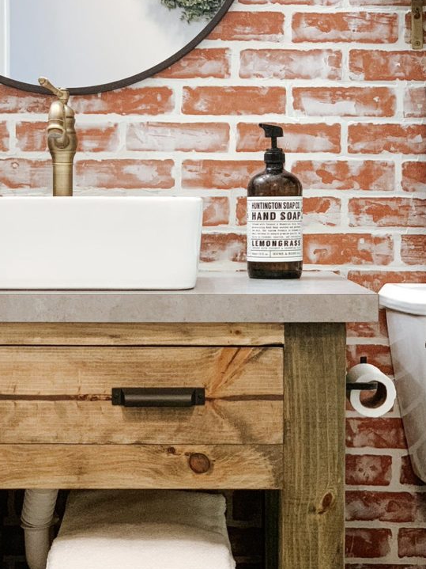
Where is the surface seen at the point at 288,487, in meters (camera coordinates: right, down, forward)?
(0.11, 0.29, 1.16)

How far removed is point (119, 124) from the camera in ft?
5.26

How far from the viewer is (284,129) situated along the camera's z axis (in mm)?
1617

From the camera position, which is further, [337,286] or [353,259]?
[353,259]

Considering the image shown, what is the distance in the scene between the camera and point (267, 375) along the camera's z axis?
3.79ft

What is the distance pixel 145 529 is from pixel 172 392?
275 millimetres

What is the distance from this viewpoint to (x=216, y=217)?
63.9 inches

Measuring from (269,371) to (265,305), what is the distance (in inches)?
3.8

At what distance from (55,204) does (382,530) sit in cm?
98

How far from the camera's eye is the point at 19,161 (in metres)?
1.60

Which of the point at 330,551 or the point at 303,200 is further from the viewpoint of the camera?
the point at 303,200

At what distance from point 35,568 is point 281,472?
1.91ft

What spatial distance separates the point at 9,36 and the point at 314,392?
0.94 m

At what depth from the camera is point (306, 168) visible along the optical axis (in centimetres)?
162

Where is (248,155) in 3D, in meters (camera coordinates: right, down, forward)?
(0.07, -0.26, 1.62)

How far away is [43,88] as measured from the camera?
5.18ft

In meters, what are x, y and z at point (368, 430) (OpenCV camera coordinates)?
(0.31, 0.29, 1.66)

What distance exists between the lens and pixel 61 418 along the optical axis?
1.15 meters

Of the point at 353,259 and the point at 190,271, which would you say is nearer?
the point at 190,271

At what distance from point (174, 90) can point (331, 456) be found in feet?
2.64

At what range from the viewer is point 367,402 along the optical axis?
4.40 ft
